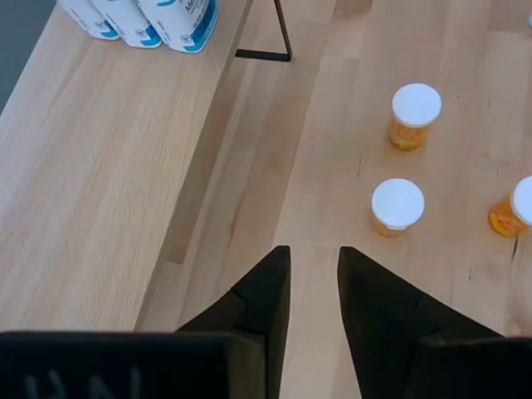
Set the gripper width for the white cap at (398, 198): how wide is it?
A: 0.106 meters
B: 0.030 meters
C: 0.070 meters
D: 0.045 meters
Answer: D
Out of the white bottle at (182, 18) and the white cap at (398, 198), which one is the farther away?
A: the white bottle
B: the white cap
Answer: B
